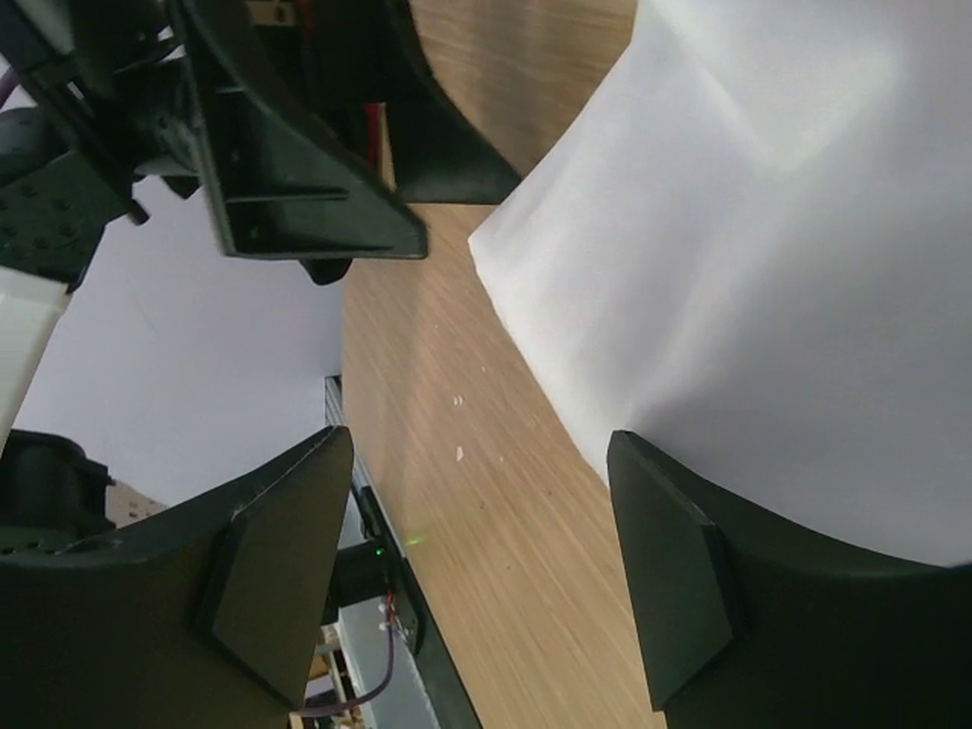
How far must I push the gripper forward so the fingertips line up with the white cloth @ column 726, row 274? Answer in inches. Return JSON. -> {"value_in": 1.1}
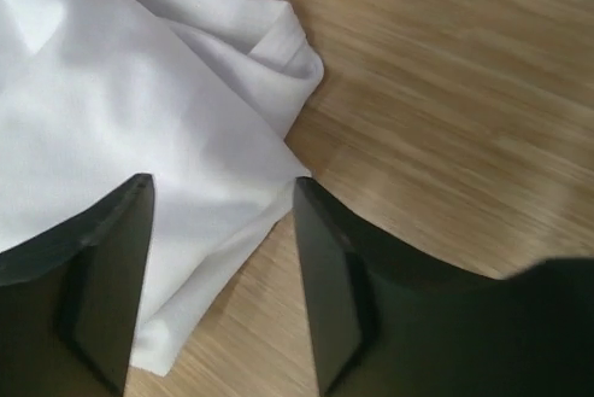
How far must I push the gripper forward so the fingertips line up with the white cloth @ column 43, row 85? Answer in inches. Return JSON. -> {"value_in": 2.1}
